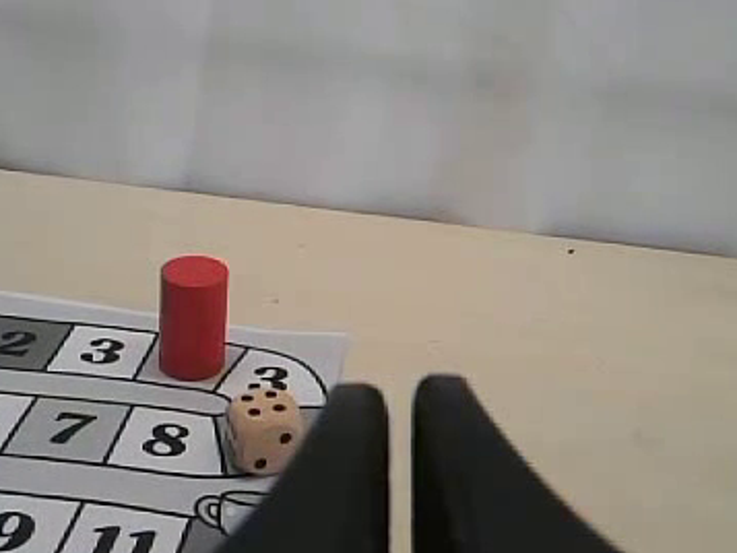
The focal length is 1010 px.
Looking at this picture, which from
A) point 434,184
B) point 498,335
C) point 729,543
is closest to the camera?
point 729,543

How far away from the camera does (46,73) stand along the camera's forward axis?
69.2 cm

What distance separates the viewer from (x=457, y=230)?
719 mm

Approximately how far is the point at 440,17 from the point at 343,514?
59.7 cm

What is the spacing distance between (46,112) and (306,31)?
0.643ft

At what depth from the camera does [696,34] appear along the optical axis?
643 millimetres

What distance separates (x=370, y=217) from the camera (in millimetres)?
720

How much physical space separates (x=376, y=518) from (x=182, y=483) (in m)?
0.377

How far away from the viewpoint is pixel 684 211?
0.709 metres

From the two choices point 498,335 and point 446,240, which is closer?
point 498,335

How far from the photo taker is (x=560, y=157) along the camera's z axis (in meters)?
0.695

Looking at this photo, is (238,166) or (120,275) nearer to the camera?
(120,275)

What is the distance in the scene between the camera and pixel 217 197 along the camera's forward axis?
72.6 centimetres

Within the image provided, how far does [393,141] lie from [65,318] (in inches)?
10.13

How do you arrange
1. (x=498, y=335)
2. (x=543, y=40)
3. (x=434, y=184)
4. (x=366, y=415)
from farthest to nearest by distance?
(x=434, y=184), (x=543, y=40), (x=498, y=335), (x=366, y=415)

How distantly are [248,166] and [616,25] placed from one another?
0.267 metres

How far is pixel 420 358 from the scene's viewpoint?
1.851 feet

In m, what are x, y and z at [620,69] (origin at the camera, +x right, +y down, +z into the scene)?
(0.164, -0.135, 0.659)

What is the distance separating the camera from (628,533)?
457 millimetres

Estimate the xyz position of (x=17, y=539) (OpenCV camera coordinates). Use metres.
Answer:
(-0.141, 0.105, 0.416)

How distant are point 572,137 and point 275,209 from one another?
0.696ft

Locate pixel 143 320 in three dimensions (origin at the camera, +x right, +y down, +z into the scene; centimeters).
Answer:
(-12.6, 2.5, 56.9)

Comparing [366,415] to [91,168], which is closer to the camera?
[366,415]
